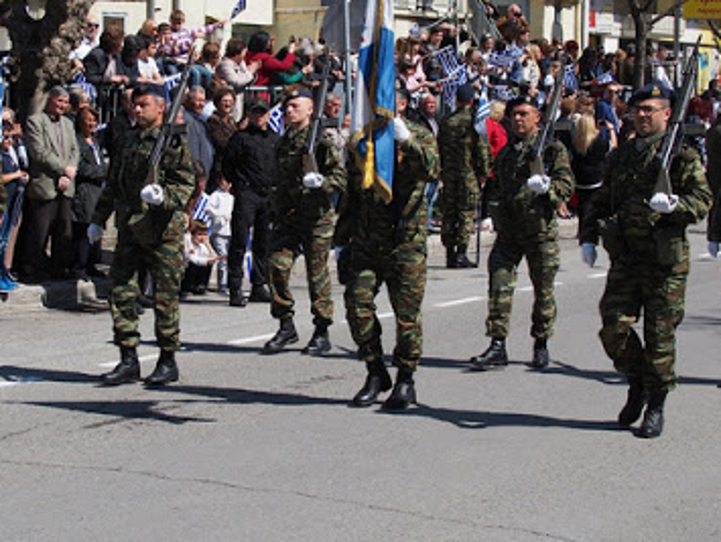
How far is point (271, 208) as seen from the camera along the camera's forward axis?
11.6m

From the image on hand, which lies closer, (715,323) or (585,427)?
(585,427)

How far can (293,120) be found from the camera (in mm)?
11052

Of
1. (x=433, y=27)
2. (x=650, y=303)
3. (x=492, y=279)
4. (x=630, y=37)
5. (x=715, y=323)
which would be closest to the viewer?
(x=650, y=303)

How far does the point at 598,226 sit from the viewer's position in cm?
912

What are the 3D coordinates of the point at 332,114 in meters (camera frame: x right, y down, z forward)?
(-0.27, -1.51, 14.53)

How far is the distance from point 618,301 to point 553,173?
212 cm

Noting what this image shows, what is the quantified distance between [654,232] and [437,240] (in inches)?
405

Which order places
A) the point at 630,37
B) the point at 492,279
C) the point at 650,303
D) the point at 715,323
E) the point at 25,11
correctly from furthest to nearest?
1. the point at 630,37
2. the point at 25,11
3. the point at 715,323
4. the point at 492,279
5. the point at 650,303

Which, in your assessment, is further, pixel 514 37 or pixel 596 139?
pixel 514 37

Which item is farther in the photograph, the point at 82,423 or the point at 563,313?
the point at 563,313

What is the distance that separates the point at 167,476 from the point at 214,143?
7.42m

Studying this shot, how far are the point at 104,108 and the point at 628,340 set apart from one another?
1005cm

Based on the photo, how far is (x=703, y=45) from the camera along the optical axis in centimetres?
4106

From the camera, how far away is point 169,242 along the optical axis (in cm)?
977

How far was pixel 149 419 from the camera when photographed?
896 centimetres

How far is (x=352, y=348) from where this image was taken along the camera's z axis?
11.7 metres

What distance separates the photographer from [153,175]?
31.5 feet

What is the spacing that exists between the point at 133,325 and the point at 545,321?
2996mm

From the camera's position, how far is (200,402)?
948 cm

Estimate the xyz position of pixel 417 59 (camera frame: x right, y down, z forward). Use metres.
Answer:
(0.79, -2.92, 20.83)

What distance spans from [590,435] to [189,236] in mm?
6401

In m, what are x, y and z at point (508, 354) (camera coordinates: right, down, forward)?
(1.11, 0.62, 11.45)
